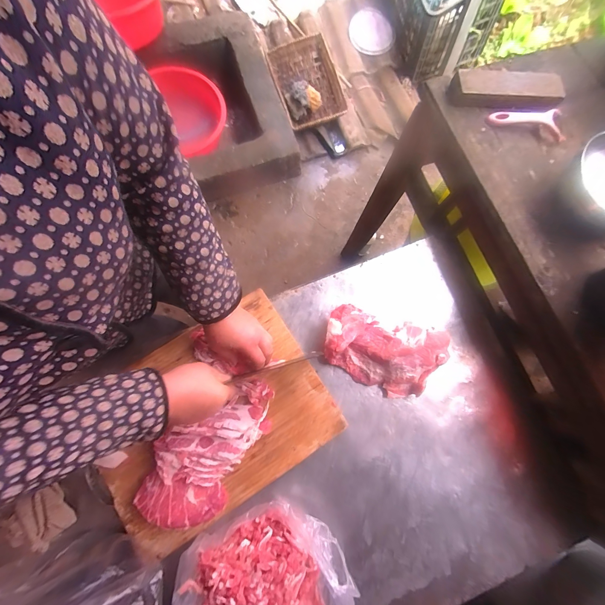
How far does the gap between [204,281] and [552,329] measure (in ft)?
1.815

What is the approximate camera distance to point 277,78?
134.0cm

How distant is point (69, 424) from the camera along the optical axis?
27.9 centimetres

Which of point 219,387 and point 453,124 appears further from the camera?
point 453,124

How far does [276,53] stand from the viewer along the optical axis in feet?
4.331

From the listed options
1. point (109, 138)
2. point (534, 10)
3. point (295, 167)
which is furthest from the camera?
point (534, 10)

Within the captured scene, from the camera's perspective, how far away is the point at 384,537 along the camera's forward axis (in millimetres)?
486

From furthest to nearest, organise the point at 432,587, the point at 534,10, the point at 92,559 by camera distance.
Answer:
the point at 534,10 → the point at 432,587 → the point at 92,559

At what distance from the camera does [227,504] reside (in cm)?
46.9

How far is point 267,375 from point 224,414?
96mm

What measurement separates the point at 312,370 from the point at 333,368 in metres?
0.045

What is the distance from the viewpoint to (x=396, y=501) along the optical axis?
49.7 centimetres

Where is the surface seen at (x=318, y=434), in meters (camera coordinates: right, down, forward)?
(0.029, 0.230, 0.494)

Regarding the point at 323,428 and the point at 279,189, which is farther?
the point at 279,189

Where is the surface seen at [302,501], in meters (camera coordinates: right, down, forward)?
(0.000, 0.357, 0.509)

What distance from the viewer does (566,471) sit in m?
0.513

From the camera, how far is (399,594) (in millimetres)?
469

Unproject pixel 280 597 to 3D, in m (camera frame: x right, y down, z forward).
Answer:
(-0.033, 0.435, 0.418)

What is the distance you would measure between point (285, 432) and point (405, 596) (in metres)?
0.328

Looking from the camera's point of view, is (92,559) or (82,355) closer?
(82,355)

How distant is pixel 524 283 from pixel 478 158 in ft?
0.756

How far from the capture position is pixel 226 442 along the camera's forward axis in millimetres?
467

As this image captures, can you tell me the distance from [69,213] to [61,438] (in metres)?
0.219
